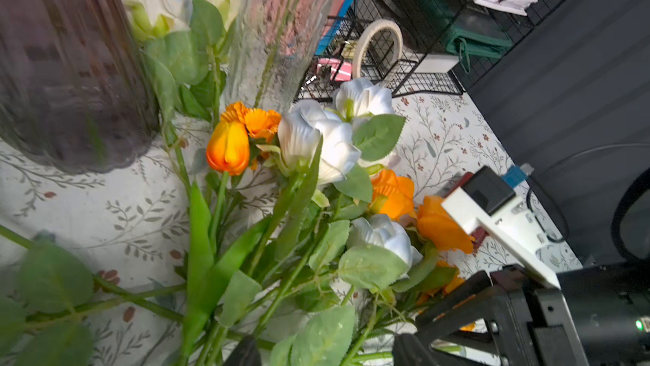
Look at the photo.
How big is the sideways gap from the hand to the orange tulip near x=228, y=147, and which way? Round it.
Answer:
8 centimetres to the left.
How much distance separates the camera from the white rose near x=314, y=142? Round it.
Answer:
20 centimetres.
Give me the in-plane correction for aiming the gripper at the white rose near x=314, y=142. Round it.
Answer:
1 centimetre to the left; 3 centimetres up.
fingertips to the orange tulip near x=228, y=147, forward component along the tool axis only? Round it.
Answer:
14 centimetres.
